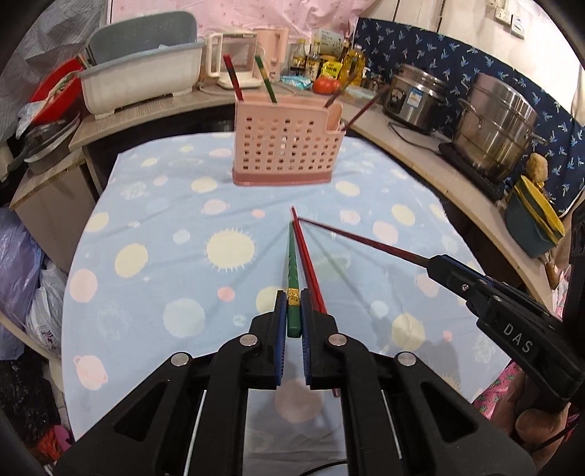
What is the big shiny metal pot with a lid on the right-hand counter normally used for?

Cooking food

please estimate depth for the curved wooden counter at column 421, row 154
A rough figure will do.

approx. 0.58 m

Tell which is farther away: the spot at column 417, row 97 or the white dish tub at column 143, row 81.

the spot at column 417, row 97

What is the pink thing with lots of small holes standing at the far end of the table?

It is a holder with chopsticks standing in it.

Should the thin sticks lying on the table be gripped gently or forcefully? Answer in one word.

Gently

